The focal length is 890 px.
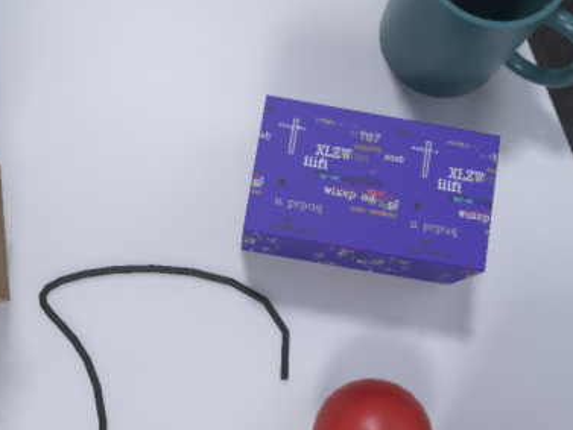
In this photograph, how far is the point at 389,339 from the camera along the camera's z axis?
0.490 meters

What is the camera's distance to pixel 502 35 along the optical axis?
16.37 inches

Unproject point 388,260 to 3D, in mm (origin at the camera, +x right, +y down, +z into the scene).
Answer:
(50, 22, 440)

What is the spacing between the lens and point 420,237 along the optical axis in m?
0.425

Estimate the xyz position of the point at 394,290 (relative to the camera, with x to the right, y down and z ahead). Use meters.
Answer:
(0.060, 0.042, 0.495)

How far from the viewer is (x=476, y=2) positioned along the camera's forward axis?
1.712 ft

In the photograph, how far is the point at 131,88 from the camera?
504 mm

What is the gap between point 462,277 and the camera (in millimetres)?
455

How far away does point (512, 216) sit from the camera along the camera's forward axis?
0.506 meters

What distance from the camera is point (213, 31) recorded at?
513mm

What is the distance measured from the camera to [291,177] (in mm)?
426
